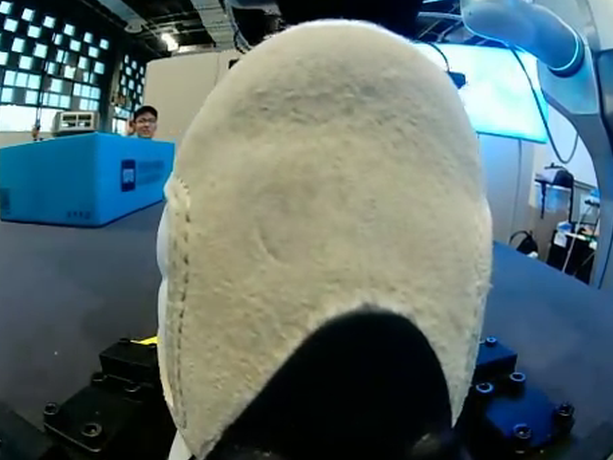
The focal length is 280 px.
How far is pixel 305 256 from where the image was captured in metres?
0.044

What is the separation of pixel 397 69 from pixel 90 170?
433mm

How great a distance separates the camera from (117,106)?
4601 mm

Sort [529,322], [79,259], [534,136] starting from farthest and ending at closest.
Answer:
[534,136], [79,259], [529,322]

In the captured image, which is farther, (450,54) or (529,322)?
(450,54)

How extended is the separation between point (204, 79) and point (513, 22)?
2497 millimetres

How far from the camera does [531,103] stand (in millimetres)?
1259

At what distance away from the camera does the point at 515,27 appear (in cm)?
28.3

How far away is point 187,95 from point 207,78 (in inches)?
9.49

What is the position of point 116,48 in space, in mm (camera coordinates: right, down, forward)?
(-4130, -3834, 4121)

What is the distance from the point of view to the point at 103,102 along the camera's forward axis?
435.4 cm

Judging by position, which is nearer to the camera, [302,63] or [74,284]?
[302,63]

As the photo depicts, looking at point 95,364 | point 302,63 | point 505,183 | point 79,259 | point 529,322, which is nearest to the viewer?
point 302,63

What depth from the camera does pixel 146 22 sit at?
3.839m

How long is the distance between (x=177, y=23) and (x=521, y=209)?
6465mm

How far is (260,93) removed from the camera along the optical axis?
4.6 cm

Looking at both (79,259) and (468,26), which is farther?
(468,26)

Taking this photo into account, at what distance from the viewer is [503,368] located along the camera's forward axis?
0.066 meters

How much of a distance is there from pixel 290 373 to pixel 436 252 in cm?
3.2

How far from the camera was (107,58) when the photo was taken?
4061 millimetres

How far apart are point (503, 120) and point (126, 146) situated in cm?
198.1

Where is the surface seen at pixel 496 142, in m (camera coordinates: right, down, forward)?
(1.726, -0.775, 2.059)

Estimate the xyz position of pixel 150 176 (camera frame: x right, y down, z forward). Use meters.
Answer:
(-0.328, -0.110, 0.525)
